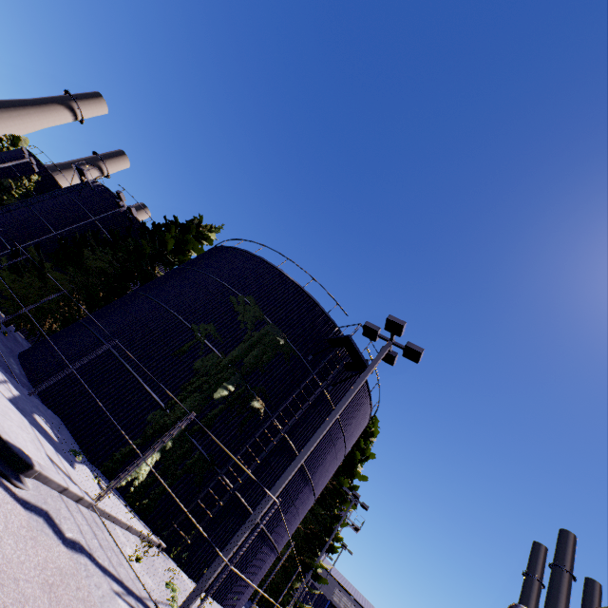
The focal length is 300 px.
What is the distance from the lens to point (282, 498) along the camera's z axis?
47.5 ft

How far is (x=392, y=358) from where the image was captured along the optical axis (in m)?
12.3

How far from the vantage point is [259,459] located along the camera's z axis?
13.3 metres

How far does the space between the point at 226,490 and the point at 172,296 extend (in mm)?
9705

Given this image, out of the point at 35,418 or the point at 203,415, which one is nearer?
the point at 35,418

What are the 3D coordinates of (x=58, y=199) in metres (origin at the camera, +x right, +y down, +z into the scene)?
(-21.99, -9.40, 27.22)

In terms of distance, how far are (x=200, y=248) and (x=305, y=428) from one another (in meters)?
17.5

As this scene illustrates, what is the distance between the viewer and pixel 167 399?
12695 millimetres

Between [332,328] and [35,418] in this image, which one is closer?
[35,418]

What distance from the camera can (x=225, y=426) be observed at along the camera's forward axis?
13117mm

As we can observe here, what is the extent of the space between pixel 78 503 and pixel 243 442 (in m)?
6.87

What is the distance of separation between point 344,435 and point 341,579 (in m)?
54.3

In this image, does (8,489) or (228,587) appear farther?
(228,587)

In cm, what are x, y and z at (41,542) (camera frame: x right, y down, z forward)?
(-424, 386, 491)

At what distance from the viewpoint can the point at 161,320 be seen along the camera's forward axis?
15.0m

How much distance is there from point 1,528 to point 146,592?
150 inches

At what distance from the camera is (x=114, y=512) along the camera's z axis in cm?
841

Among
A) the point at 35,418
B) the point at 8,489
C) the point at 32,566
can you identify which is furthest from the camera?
the point at 35,418

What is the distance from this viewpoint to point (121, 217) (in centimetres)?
2781

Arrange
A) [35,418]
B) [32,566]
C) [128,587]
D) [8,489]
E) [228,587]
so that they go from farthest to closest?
[228,587]
[35,418]
[128,587]
[8,489]
[32,566]

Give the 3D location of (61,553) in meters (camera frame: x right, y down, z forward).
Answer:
(-4.15, 4.26, 5.20)

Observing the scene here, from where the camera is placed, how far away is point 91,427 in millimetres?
11523

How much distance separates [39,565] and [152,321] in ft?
37.7
